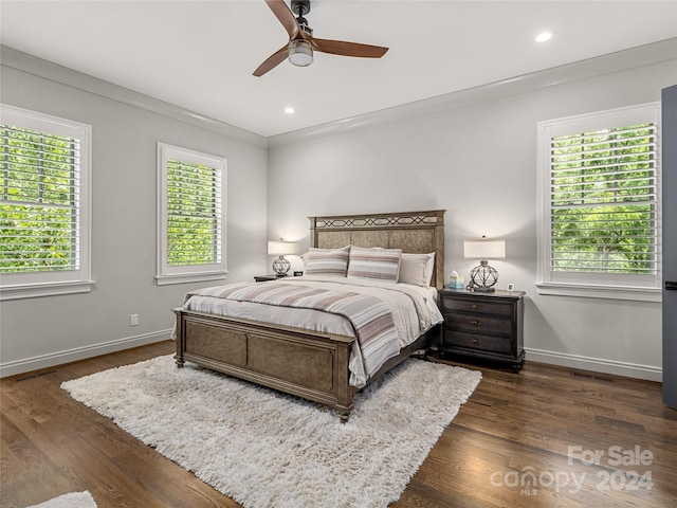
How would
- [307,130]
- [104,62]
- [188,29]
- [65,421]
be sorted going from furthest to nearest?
1. [307,130]
2. [104,62]
3. [188,29]
4. [65,421]

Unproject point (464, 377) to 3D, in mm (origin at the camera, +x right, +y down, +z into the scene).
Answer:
(1143, 1115, 3207)

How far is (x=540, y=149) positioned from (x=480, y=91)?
918 millimetres

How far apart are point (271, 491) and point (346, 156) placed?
13.8ft

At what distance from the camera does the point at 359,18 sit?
2.73 metres

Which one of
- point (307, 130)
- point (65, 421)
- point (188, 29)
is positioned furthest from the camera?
point (307, 130)

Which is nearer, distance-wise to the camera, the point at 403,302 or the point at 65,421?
the point at 65,421

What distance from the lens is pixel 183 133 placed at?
4660mm

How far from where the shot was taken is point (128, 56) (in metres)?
3.30

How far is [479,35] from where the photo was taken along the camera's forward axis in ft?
9.66

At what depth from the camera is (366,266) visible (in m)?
4.04

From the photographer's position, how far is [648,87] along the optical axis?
3180 millimetres

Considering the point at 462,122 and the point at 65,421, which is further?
the point at 462,122

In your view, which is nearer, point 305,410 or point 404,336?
point 305,410

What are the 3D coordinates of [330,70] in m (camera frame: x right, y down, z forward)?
(-0.08, -1.82, 3.52)

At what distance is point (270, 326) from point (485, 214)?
8.89ft

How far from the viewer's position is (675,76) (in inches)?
121

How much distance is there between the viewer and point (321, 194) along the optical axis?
5.33 m

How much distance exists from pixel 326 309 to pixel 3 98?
347 centimetres

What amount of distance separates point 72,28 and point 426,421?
4.07 m

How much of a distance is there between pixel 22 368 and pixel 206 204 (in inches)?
105

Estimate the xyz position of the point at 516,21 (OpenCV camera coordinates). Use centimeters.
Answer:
(139, -181, 277)

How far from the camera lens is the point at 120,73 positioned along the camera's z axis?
362 centimetres
